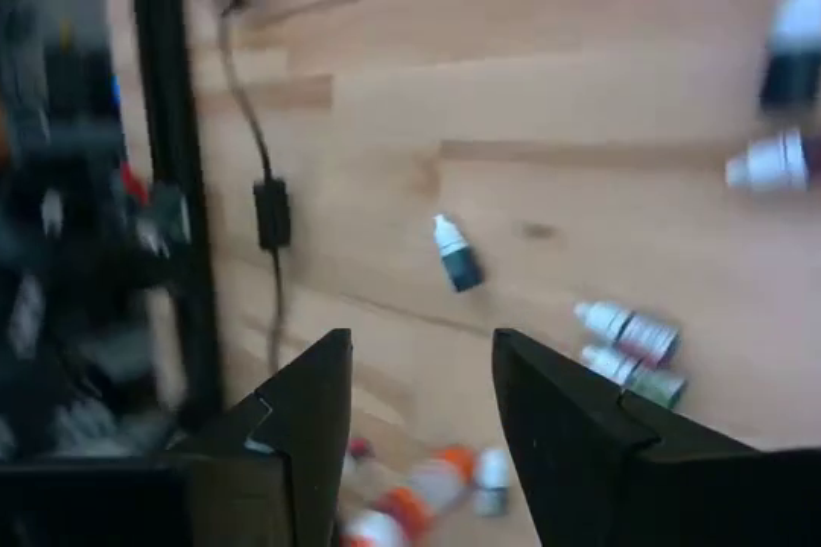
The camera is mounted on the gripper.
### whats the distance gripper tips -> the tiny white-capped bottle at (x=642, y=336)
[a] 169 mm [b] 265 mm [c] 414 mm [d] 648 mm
[a]

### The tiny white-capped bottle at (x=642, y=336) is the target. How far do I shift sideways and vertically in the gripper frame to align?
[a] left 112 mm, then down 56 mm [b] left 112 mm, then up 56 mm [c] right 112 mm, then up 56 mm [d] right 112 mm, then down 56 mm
[d]

